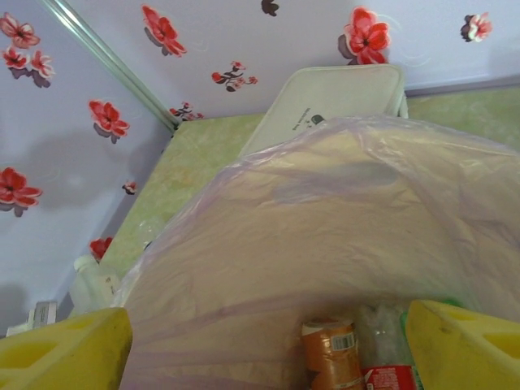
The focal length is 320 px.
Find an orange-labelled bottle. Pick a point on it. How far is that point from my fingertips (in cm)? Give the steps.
Where the fingertips would meet: at (268, 319), depth ≈ 9.3 cm
Orange-labelled bottle: at (331, 353), depth ≈ 31.5 cm
Forward = object depth − fingertip depth = 31.5 − 9.3 = 22.2 cm
Right of the fingertips ≈ 6.8 cm
Down from the fingertips ≈ 12.2 cm
Total distance = √(forward² + right² + down²) = √(22.2² + 6.8² + 12.2²) = 26.2 cm
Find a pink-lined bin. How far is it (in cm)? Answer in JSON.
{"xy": [309, 227], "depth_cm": 26.6}
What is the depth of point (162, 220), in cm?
71.2
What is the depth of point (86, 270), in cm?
47.4
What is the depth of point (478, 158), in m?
0.146
